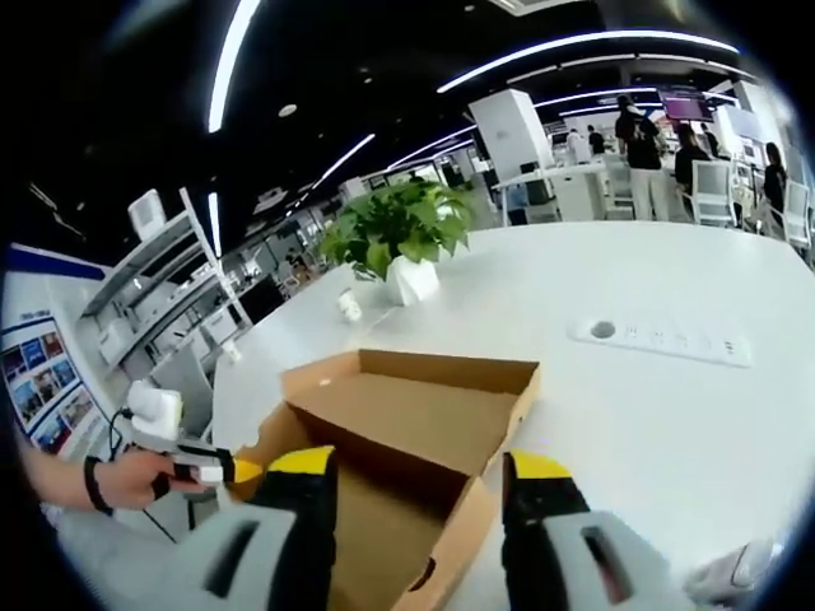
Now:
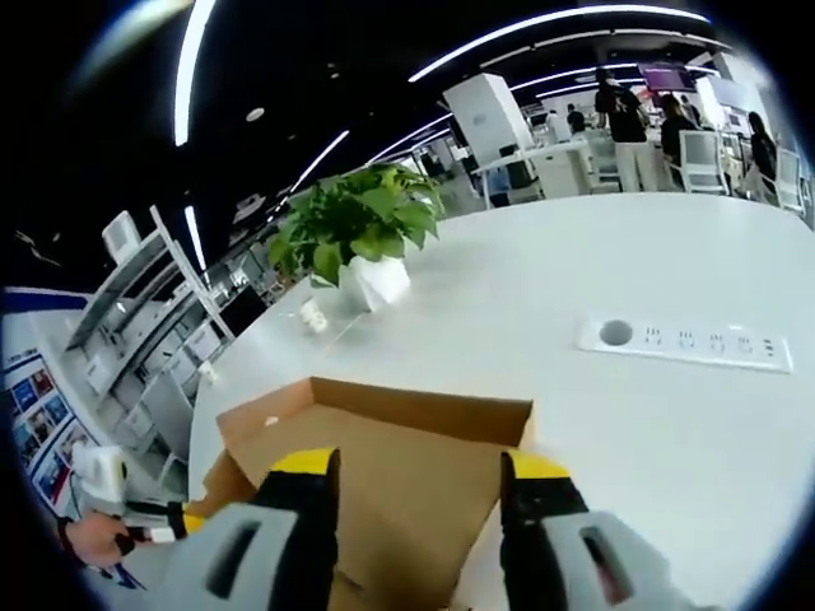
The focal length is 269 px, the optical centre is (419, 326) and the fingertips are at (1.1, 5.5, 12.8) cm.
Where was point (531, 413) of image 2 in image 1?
[536, 371]
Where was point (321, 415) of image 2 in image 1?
[365, 381]
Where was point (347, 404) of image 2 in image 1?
[388, 370]
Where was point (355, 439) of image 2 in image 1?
[393, 397]
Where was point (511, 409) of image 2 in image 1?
[520, 367]
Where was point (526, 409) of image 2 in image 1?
[532, 367]
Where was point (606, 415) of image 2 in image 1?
[591, 382]
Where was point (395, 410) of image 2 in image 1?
[427, 373]
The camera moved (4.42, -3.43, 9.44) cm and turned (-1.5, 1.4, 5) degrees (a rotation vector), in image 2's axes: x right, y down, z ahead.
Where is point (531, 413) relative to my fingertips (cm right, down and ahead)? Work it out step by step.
Match in image 1: (536, 371)
Lens distortion: too large to triangulate
Depth by eye: about 16.4 cm
Right of the camera: about 7.6 cm
Down from the camera: about 5.9 cm
From the fingertips = (right, down, depth) - fingertips = (7.6, 5.9, 16.4) - (1.1, 5.5, 12.8) = (6.5, 0.4, 3.6) cm
Between the fingers? no
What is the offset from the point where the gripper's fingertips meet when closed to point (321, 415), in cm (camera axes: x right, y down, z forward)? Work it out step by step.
Match in image 1: (365, 381)
Lens distortion: too large to triangulate
Depth by eye: about 30.9 cm
Right of the camera: about -12.3 cm
Down from the camera: about 11.1 cm
From the fingertips = (right, down, depth) - fingertips = (-12.3, 11.1, 30.9) - (1.1, 5.5, 12.8) = (-13.4, 5.6, 18.1) cm
Between the fingers? no
